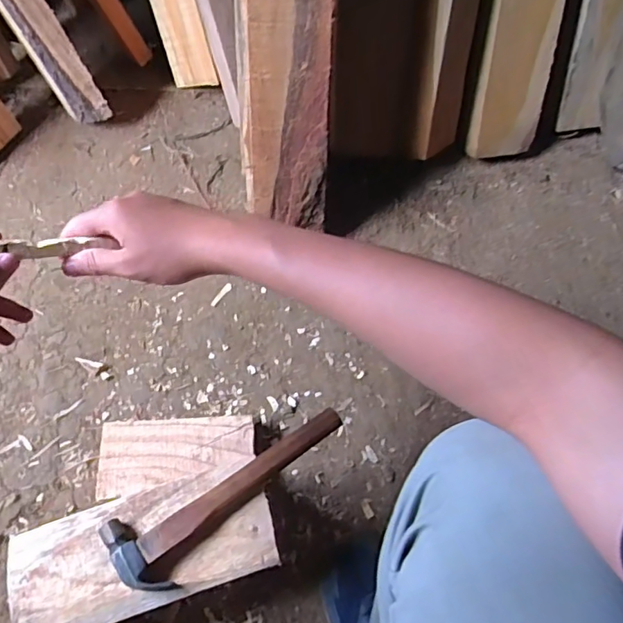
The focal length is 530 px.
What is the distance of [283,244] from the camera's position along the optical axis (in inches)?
14.49

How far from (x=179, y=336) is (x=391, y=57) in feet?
1.872

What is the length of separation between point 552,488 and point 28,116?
1.087 metres

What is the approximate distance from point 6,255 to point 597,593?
0.420 metres

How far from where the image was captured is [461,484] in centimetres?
28.5

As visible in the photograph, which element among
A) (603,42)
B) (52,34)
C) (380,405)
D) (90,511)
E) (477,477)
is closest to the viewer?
(477,477)

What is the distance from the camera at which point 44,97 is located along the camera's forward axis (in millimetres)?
1015

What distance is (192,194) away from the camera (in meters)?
0.929

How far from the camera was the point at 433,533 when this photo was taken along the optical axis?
0.945 feet

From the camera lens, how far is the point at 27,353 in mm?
770

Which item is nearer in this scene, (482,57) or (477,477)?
(477,477)

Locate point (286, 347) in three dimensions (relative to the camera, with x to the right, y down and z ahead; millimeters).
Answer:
(-38, 54, 807)

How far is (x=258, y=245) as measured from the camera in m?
0.374

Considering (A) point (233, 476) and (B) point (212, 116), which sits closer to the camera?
(A) point (233, 476)

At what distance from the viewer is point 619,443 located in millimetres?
242

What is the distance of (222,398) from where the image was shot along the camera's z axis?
0.761m

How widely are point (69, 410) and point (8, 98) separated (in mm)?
661

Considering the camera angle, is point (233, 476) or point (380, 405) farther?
point (380, 405)

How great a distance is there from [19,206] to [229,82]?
1.397 feet

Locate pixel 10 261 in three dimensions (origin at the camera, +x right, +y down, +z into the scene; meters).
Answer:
(-0.226, -0.038, 0.395)

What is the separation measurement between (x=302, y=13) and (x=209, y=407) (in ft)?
1.788

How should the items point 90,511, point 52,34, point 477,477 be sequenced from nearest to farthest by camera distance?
point 477,477 → point 90,511 → point 52,34

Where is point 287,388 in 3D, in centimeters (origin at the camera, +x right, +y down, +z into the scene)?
(-3.6, 11.2, 77.6)
